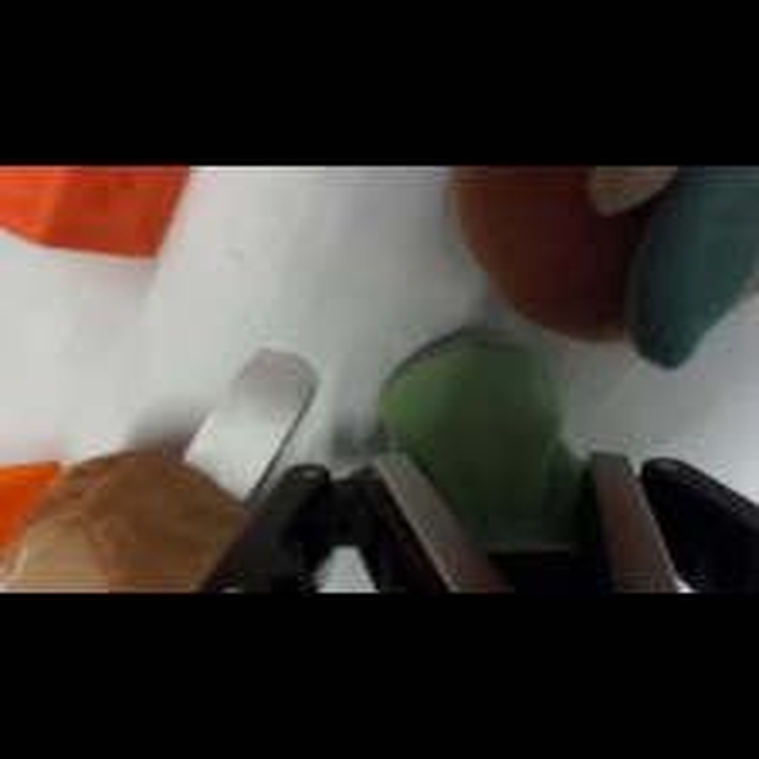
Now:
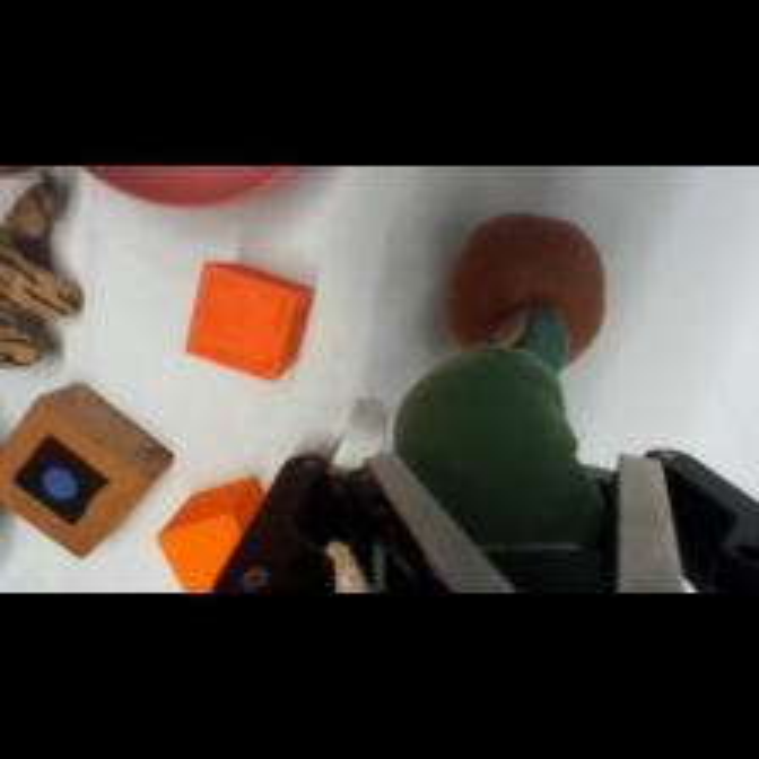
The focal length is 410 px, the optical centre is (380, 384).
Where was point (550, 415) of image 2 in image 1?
on the gripper
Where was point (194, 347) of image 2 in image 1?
out of view
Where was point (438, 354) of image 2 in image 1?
[429, 288]
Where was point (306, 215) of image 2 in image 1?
out of view
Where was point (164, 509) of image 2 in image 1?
out of view
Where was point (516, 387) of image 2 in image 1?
moved
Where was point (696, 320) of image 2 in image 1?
out of view
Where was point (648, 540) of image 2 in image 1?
on the gripper
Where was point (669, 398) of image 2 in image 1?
out of view
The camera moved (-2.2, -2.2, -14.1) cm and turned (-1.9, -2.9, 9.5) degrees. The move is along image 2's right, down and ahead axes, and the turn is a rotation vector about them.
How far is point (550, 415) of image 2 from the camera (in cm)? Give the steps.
Match in image 1: it moves with the camera, so can't triangulate
Depth ≈ 12.0 cm
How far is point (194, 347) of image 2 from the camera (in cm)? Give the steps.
Match in image 1: out of view, so can't triangulate
Depth ≈ 23.9 cm
